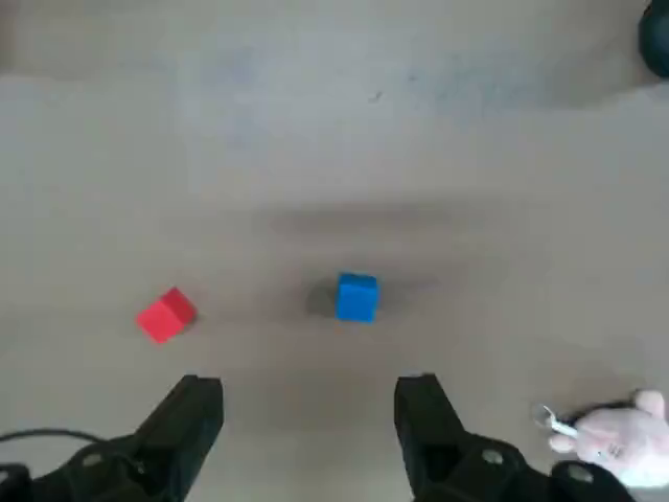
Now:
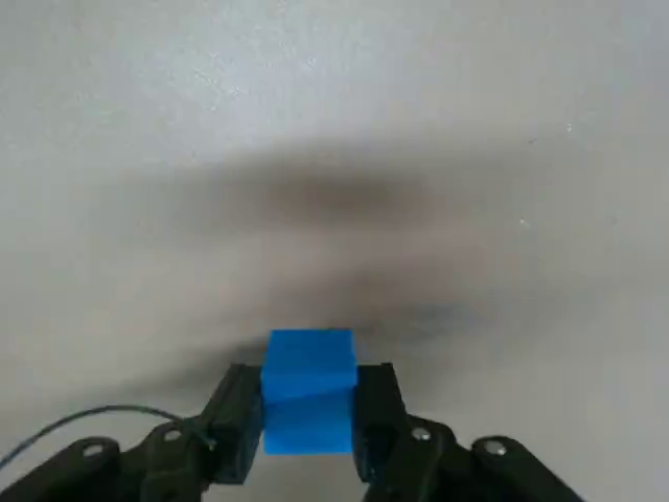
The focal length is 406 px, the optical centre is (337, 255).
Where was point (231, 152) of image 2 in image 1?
[347, 197]
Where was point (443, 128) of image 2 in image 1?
[431, 200]
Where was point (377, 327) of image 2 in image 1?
[392, 279]
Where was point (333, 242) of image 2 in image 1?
[380, 239]
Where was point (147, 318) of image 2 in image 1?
[296, 260]
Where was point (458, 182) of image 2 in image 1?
[434, 222]
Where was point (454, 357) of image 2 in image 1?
[424, 298]
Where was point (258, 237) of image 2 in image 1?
[350, 232]
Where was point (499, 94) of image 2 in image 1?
[455, 191]
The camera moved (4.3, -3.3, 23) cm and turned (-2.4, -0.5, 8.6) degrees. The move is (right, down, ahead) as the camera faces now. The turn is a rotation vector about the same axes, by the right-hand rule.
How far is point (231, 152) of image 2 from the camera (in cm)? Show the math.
Same point in image 1: (347, 197)
Lens distortion: small
With the camera's turn undone = (347, 197) rotated by (2.4, 0.5, -8.6) degrees = (340, 178)
Shift in x = 340 - 231 = 109 px
Pixels from centre = 340 - 337 = 3 px
Depth = (focal length * move right - pixels from centre * move ahead) / shift = (406 * 4.3 - 3 * 23) / 109 = (1745.8 - 69) / 109 = 1676.8 / 109 = 15.4 cm
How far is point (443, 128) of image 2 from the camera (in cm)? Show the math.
Same point in image 1: (431, 200)
Lens distortion: small
With the camera's turn undone = (431, 200) rotated by (2.4, 0.5, -8.6) degrees = (425, 169)
Shift in y = 169 - 128 = 41 px
Pixels from centre = 169 - 255 = -86 px
Depth = (focal length * move down - pixels from centre * move ahead) / shift = (406 * (-3.3) - (-86) * 23) / 41 = (-1339.8 - (-1978)) / 41 = 638.2 / 41 = 15.6 cm
